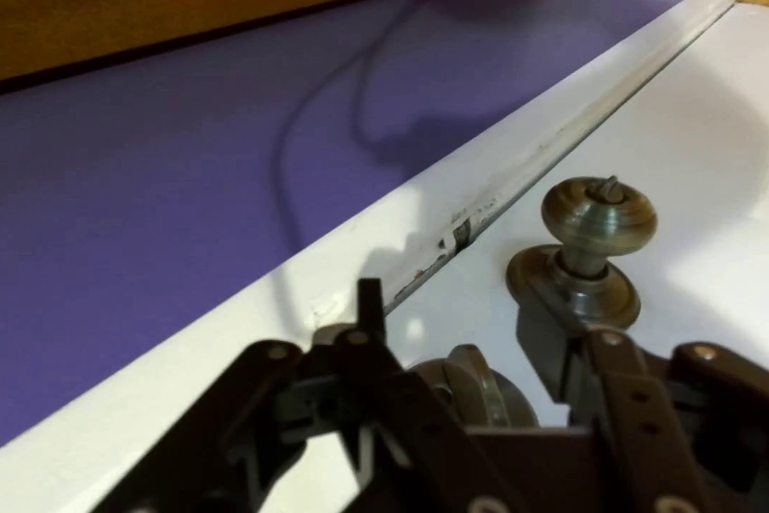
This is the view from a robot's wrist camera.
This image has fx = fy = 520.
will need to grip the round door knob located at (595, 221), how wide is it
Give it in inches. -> 1.7 in
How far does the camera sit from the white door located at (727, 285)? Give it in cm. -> 29.2 cm
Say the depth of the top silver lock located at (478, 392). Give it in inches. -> 7.7 in
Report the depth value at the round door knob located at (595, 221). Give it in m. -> 0.239 m
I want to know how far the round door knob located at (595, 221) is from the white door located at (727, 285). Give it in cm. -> 11.6 cm
